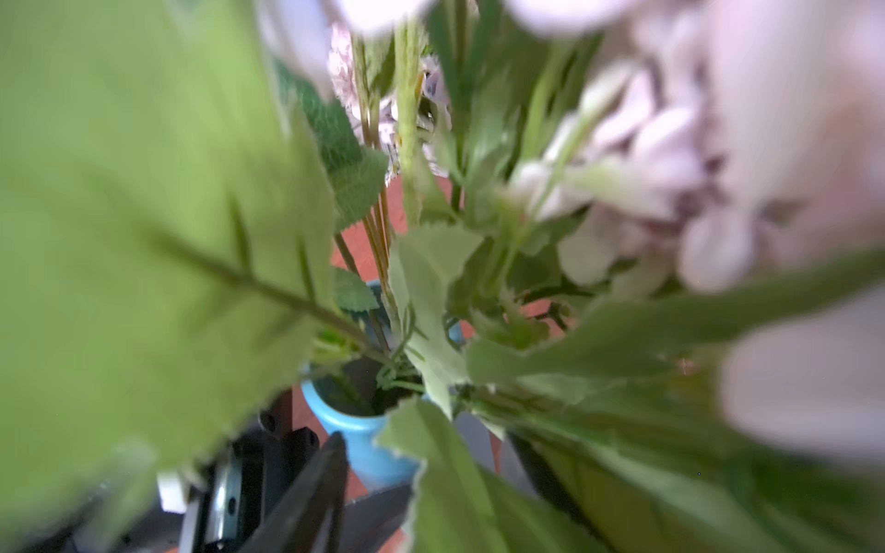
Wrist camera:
Prompt: Find the distance between the broad leaf located at (511, 528) and the camera. Reply in plain English.
Response: In this image, the depth of the broad leaf located at (511, 528) is roughly 6.3 cm.

Prompt: Does the broad leaf located at (511, 528) appear on the left or right relative to the tool tip? Reply in plain English.
Response: To center on the broad leaf located at (511, 528), the arm must translate right.

